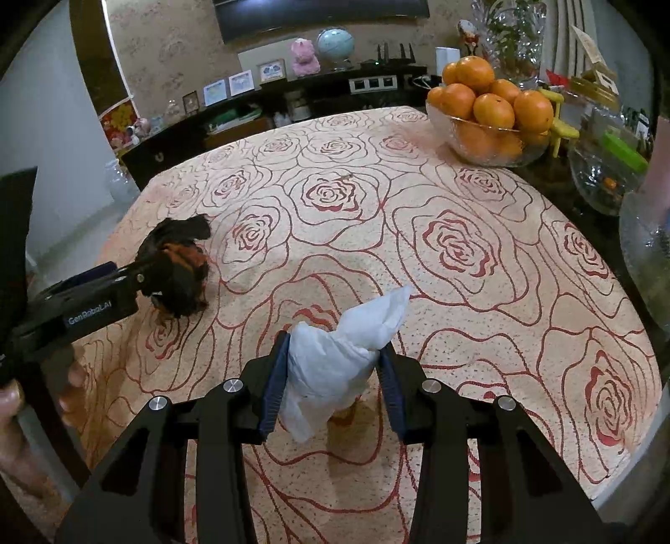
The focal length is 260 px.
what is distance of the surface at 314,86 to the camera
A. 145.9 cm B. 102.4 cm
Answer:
B. 102.4 cm
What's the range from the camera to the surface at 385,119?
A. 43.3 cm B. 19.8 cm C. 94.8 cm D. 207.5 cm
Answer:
A. 43.3 cm
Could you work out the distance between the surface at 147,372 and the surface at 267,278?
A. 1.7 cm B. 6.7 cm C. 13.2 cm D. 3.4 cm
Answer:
C. 13.2 cm
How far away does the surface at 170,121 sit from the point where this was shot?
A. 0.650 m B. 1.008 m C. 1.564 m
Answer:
B. 1.008 m
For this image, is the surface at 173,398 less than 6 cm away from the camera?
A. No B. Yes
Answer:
A. No
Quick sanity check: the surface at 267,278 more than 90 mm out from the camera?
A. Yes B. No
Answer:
A. Yes
